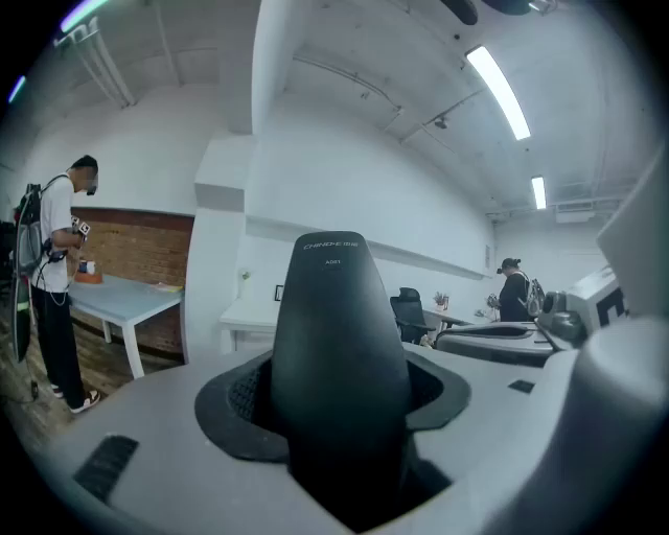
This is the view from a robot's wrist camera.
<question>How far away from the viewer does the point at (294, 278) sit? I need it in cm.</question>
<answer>around 10.3cm</answer>
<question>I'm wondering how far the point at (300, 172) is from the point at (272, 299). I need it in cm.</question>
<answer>around 120.2cm</answer>
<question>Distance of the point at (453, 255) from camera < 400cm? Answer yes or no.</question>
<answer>yes</answer>
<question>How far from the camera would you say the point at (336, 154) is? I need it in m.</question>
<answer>around 1.441m</answer>
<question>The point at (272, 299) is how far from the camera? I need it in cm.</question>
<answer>around 139.3cm</answer>
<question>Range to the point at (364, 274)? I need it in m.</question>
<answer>around 0.101m</answer>
